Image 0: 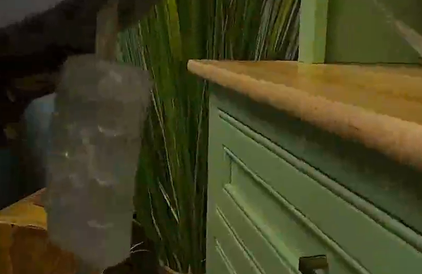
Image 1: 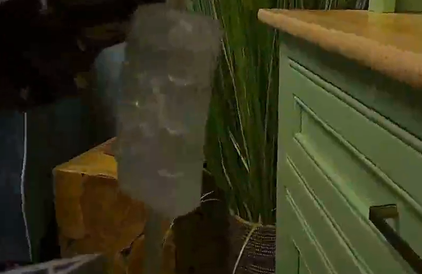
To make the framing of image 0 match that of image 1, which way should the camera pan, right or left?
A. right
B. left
B. left
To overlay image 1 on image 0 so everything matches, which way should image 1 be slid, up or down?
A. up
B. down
B. down
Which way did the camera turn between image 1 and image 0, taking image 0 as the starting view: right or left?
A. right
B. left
B. left
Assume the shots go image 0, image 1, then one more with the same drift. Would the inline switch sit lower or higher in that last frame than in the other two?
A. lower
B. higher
B. higher
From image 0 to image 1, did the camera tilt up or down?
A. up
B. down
B. down
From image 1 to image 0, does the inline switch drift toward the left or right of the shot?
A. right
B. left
B. left
